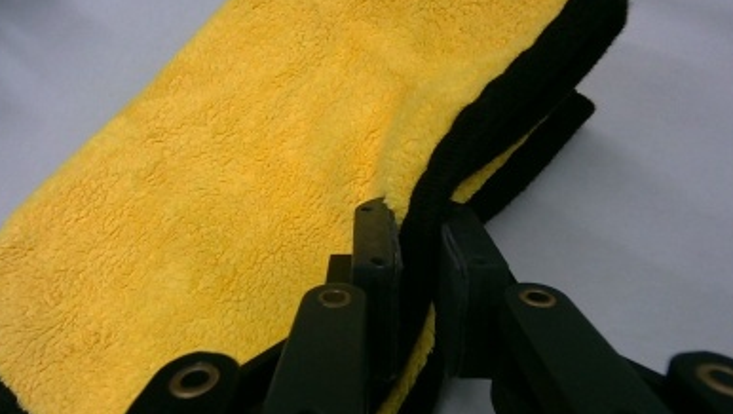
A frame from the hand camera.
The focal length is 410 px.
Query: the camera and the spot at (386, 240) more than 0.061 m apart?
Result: Yes.
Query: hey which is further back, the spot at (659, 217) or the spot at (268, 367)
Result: The spot at (659, 217).
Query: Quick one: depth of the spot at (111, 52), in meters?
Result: 0.214 m.
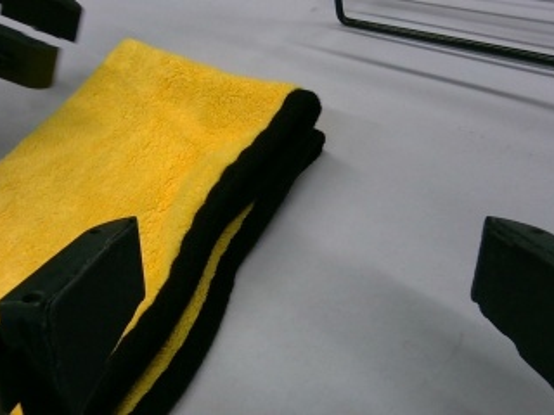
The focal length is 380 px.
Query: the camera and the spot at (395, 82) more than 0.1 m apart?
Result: Yes.
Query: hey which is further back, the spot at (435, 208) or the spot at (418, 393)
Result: The spot at (435, 208).
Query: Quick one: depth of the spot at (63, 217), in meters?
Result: 0.180 m.
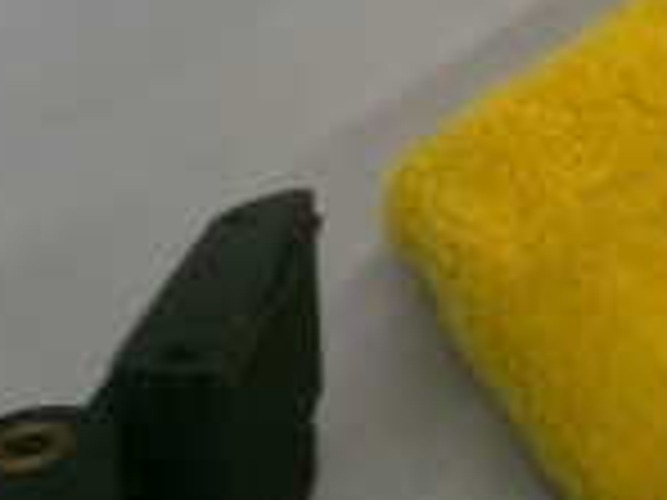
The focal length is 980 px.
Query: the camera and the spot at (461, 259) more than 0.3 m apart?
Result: No.
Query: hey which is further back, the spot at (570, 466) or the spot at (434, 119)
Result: The spot at (434, 119).
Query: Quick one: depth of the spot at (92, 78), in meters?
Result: 0.165 m.
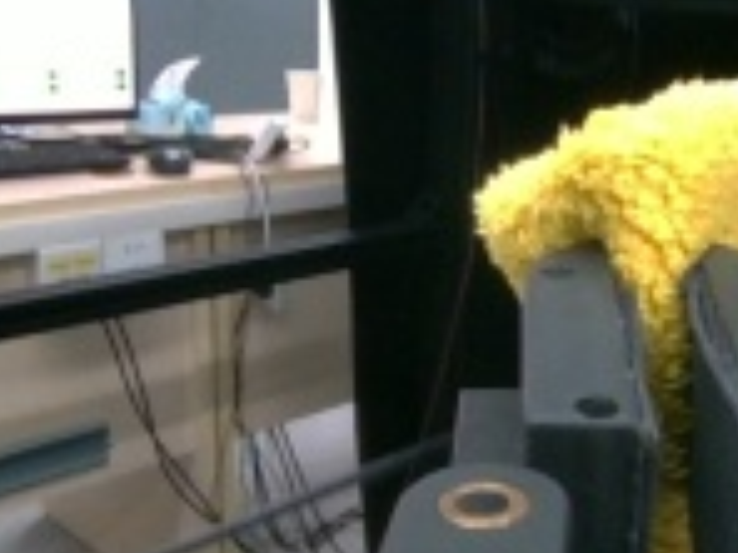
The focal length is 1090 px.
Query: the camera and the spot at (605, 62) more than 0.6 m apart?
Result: Yes.
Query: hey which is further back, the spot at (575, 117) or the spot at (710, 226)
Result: The spot at (575, 117).
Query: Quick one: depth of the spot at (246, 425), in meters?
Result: 1.745 m.
